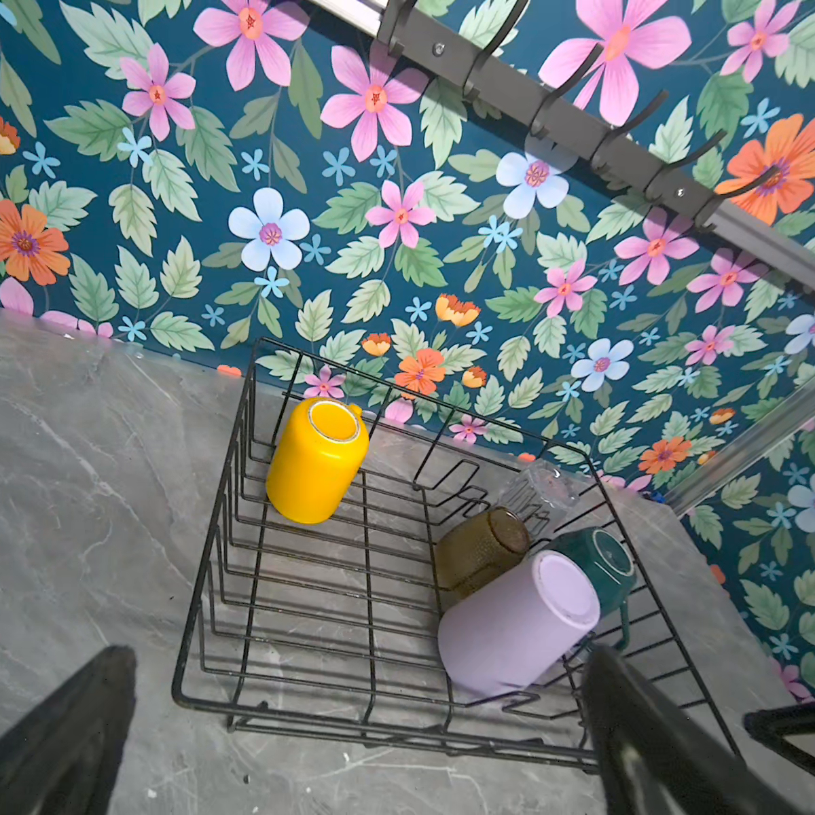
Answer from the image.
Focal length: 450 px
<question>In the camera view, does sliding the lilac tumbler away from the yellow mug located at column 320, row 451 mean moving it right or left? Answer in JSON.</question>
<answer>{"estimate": "right"}</answer>
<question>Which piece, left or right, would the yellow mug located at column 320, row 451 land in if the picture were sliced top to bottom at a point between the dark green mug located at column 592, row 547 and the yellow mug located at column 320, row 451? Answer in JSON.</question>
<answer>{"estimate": "left"}</answer>
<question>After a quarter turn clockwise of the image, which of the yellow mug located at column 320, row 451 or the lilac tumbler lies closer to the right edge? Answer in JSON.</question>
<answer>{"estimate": "the yellow mug"}</answer>
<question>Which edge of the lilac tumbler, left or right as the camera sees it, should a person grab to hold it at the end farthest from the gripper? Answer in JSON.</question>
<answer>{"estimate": "right"}</answer>
